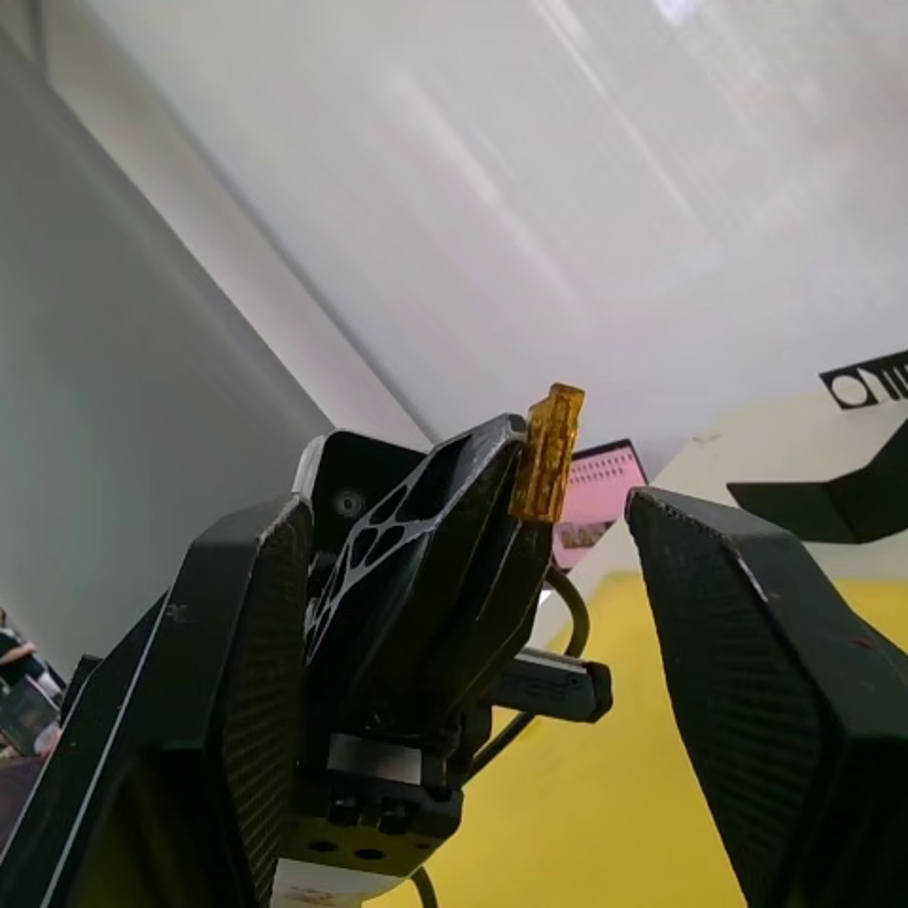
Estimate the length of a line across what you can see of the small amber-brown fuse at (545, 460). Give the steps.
True span ≈ 1.8 cm
Endpoints: (533, 521), (560, 385)
Span in the image = √((560 - 533)² + (521 - 385)²) = 139 px
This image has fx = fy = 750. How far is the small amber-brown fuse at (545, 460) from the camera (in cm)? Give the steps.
Depth = focal length · true span / span in the image = 750 · 1.8 / 139 = 9.7 cm
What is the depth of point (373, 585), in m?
0.116
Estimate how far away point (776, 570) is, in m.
0.072
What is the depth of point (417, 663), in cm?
11.3
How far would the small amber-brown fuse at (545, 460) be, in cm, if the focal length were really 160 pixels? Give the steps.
Depth = focal length · true span / span in the image = 160 · 1.8 / 139 = 2.1 cm
